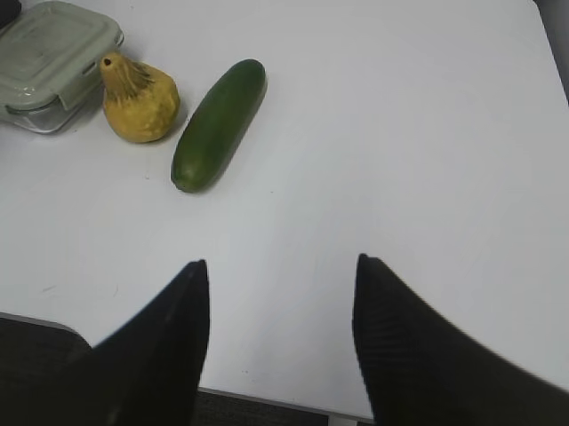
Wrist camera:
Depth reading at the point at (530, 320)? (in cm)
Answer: Close to 36.3 cm.
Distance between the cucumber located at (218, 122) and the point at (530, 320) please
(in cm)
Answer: It's about 31.9 cm.
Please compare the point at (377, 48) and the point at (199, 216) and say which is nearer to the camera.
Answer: Looks like the point at (199, 216).
